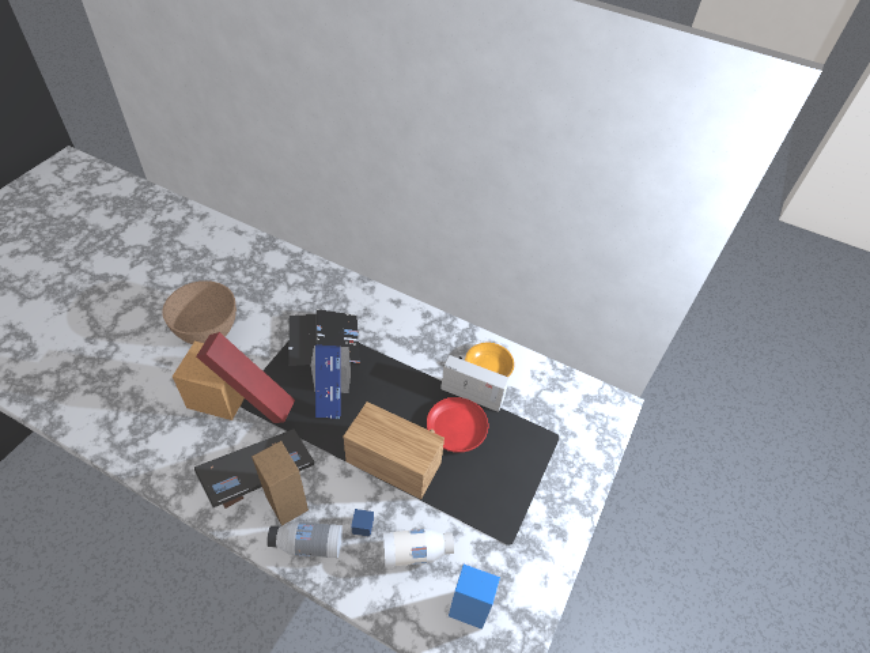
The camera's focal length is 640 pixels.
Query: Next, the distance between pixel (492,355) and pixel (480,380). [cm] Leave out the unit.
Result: 13
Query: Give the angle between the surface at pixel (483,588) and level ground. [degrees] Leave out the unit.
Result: 0
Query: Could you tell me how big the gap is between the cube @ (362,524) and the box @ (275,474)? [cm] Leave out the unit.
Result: 7
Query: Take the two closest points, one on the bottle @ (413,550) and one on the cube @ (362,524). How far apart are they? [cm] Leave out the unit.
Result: 2
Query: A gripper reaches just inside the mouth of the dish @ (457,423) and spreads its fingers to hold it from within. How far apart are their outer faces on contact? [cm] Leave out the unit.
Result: 10
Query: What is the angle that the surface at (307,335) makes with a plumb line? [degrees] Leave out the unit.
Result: 90
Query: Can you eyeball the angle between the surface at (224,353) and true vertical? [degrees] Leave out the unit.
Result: 36
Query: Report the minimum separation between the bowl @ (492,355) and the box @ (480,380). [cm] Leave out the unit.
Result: 1
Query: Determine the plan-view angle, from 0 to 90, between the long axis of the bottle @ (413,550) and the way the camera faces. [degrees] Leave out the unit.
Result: 79
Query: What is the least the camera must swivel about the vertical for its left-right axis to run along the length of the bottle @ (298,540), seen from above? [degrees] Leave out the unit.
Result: 3
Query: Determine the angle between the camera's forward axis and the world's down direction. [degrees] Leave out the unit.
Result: 39
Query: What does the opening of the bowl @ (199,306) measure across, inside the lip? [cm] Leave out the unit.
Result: 12
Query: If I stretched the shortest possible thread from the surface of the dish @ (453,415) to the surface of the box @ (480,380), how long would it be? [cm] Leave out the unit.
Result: 1
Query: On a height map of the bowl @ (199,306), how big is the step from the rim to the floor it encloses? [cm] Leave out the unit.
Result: 6
